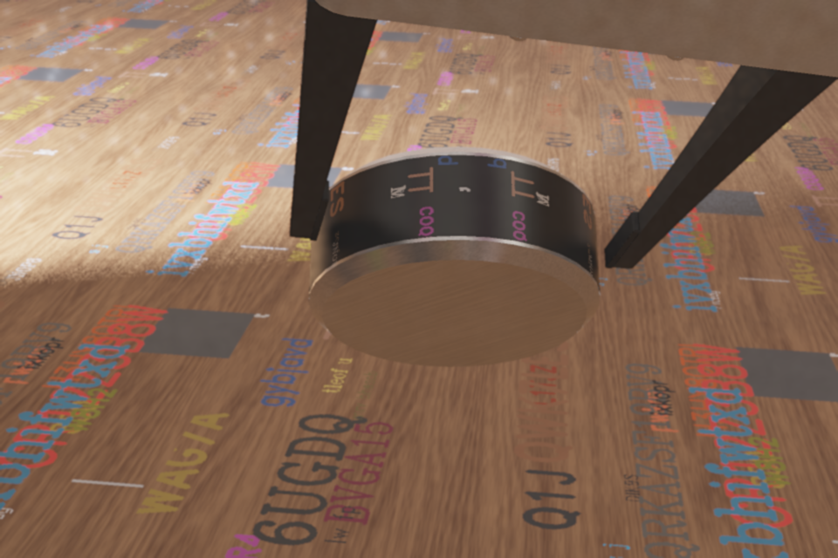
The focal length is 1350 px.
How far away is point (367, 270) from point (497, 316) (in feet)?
0.155

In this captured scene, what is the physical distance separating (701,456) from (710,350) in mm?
132

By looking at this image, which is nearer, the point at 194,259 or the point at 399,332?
the point at 399,332

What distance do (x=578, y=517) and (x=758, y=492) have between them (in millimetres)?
86

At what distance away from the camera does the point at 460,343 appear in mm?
410

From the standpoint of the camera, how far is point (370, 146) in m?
1.141

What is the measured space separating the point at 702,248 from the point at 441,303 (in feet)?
1.844

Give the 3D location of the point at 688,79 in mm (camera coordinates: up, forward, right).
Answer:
(216, 1457, 291)

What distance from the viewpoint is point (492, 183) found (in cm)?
36.5

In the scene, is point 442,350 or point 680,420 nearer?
point 442,350

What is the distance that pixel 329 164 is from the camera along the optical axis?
1.115 ft

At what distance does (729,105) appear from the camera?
32.1 centimetres

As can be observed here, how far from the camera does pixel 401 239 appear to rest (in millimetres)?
359

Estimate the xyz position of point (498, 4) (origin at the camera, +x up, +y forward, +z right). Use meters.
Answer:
(0.053, 0.261, 0.016)

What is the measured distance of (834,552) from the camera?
21.57 inches

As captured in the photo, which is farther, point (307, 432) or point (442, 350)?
point (307, 432)

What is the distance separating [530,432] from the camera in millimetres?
642
